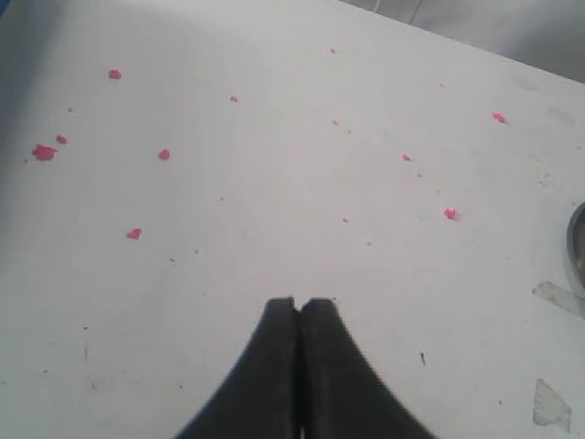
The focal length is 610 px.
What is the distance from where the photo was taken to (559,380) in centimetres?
35.1

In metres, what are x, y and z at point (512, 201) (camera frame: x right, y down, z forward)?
(0.168, -0.014, 0.472)

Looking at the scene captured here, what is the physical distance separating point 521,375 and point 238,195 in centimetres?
19.0

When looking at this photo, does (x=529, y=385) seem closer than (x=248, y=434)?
No

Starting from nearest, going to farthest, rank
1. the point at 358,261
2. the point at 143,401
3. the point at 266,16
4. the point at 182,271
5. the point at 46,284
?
the point at 143,401, the point at 46,284, the point at 182,271, the point at 358,261, the point at 266,16

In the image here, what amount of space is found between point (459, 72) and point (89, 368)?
49.6 centimetres

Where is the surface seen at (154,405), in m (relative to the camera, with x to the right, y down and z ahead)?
(-0.058, 0.078, 0.267)

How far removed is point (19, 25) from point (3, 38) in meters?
0.025

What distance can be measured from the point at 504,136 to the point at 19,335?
1.423ft

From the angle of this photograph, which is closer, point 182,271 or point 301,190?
point 182,271

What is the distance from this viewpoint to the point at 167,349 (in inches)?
11.32

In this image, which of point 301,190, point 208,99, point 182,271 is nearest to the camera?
point 182,271

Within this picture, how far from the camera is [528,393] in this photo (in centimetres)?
33.7

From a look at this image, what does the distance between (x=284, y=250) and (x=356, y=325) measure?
2.33 inches

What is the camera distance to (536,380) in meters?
0.345

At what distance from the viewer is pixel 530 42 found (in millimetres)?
760

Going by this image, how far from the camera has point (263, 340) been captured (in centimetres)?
9.8

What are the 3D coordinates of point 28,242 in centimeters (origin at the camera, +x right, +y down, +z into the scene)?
(-13.0, 1.1, 30.5)

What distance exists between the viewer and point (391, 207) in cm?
41.8

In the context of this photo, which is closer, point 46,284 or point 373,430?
point 373,430

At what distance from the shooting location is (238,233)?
0.354 meters

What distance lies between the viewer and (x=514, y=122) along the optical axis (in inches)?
22.75

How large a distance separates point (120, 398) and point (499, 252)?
0.266 metres
